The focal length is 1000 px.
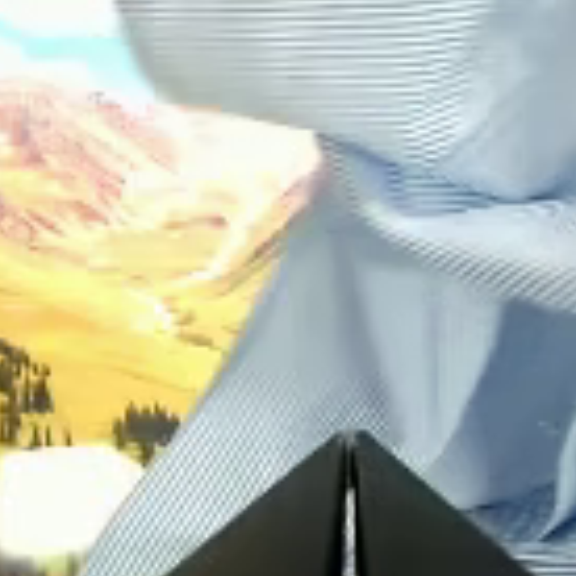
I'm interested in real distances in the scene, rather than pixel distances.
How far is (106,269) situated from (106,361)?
7.2 cm

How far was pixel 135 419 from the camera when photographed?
59.8cm

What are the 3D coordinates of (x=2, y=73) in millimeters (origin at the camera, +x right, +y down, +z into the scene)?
(-202, -152, 724)

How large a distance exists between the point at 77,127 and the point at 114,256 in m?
0.11

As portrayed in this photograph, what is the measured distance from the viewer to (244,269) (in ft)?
2.26

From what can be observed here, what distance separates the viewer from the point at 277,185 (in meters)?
0.74

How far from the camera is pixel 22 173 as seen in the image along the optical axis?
681mm

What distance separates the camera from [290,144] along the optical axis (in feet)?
2.52

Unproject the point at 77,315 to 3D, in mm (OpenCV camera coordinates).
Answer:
(-131, 17, 628)

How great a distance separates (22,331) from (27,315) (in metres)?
0.01

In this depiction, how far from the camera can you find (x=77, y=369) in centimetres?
60.4

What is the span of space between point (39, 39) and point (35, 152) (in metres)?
0.11

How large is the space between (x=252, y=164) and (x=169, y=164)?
6.2 centimetres

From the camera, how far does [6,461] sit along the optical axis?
552 mm

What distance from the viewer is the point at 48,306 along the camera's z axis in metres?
0.62

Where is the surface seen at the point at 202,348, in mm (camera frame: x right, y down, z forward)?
(-55, 39, 643)

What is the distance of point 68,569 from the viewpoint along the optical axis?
20.64 inches

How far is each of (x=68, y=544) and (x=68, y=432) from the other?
70mm
